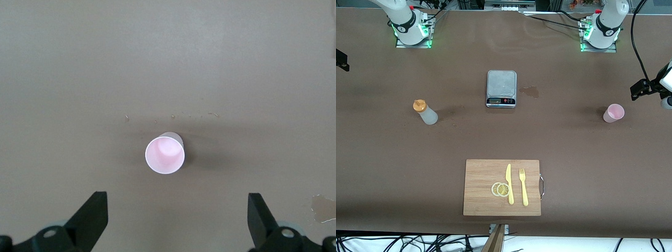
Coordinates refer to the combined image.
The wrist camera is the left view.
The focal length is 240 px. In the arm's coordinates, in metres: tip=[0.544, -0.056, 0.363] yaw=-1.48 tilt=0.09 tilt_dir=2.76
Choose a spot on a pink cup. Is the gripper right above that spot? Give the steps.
Pink cup: pixel (165, 153)
Spot straight below the gripper: (195, 108)
Gap right in the image: about -0.072 m
Gap up in the image: about -0.102 m
Image right, in the arm's axes = (cos(yaw), sin(yaw)) = (cos(-1.48), sin(-1.48)) = (0.091, -0.996)
Image up, in the arm's axes = (-sin(yaw), cos(yaw)) = (0.996, 0.091)
Move = gap right * image right + gap up * image up = -0.072 * (0.091, -0.996) + (-0.102) * (0.996, 0.091) = (-0.108, 0.062) m
Goal = tip + move = (0.544, -0.056) + (-0.108, 0.062) = (0.436, 0.006) m
Distance to move = sqrt((-0.108)^2 + 0.062^2) = 0.125 m
Lined up (within 0.02 m)? 0.125 >= 0.02, so no
